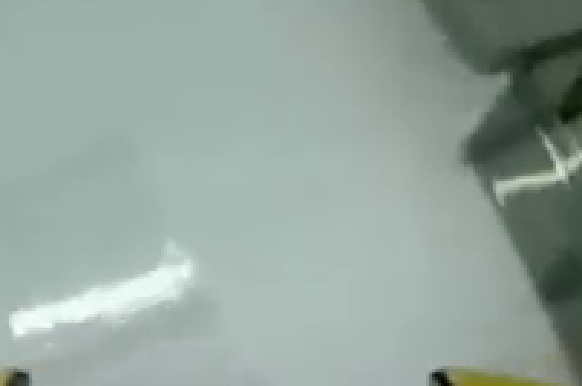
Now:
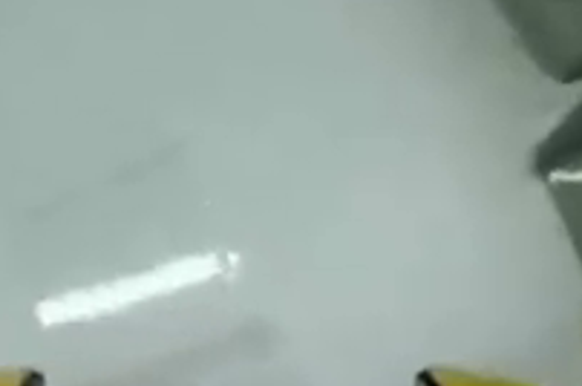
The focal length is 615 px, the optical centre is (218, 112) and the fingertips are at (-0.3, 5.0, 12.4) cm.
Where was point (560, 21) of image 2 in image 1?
[483, 20]
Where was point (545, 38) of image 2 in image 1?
[470, 37]
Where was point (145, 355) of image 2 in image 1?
[112, 356]
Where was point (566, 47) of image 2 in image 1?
[488, 42]
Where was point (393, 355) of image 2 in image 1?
[352, 357]
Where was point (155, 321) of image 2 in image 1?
[120, 323]
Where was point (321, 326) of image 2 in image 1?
[278, 328]
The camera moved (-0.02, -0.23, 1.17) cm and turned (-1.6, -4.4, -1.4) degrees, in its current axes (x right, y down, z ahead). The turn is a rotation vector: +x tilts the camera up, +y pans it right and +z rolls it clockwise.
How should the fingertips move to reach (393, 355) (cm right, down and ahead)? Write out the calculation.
Same point in image 1: (352, 357)
Lens distortion: too large to triangulate
Estimated depth ≈ 14.4 cm
Right of the camera ≈ 4.5 cm
Down from the camera ≈ 6.2 cm
Offset = (right, down, depth) - fingertips = (4.5, 6.2, 14.4) - (-0.3, 5.0, 12.4) = (4.8, 1.2, 2.0) cm
Between the fingers? no
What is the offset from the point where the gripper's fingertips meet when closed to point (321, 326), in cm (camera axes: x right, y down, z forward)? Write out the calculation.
Same point in image 1: (278, 328)
Lens distortion: too large to triangulate
Estimated depth ≈ 14.8 cm
Right of the camera ≈ 2.6 cm
Down from the camera ≈ 5.4 cm
Offset = (right, down, depth) - fingertips = (2.6, 5.4, 14.8) - (-0.3, 5.0, 12.4) = (2.9, 0.4, 2.4) cm
Between the fingers? no
